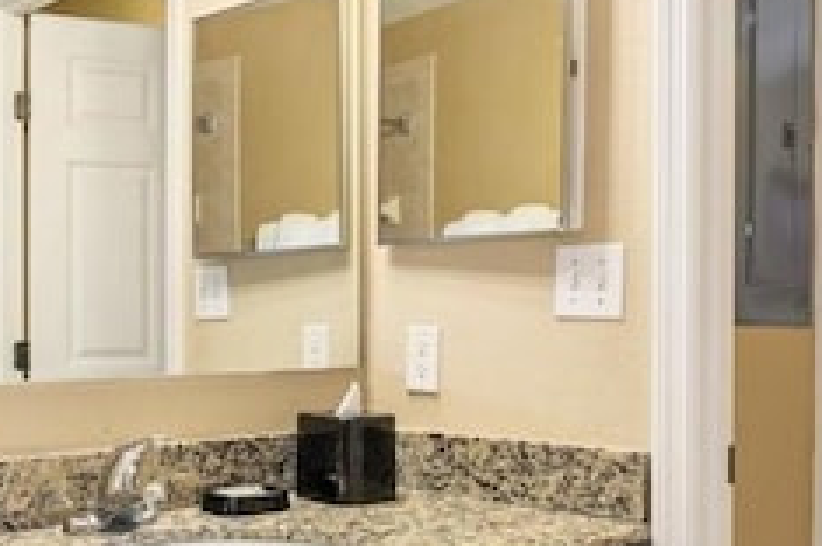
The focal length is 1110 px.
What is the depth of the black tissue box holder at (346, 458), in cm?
179.8
